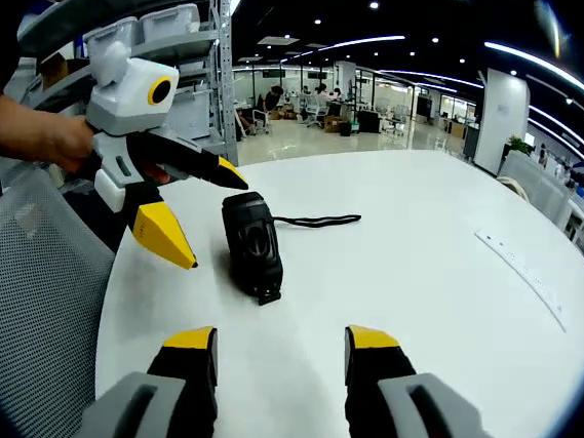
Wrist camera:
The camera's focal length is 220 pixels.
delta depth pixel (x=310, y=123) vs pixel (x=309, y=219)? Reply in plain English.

4.59 meters.

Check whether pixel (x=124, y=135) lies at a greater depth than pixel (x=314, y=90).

No

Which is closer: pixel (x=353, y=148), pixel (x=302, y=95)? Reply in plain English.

I'd say pixel (x=353, y=148).

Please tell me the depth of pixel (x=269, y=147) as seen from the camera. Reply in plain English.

Around 3.55 meters.

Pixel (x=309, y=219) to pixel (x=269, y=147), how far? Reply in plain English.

~3.49 meters

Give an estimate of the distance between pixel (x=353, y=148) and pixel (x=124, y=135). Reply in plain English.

It's about 3.80 meters.

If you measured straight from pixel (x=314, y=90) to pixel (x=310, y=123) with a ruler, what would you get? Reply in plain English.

They're about 1.37 meters apart.

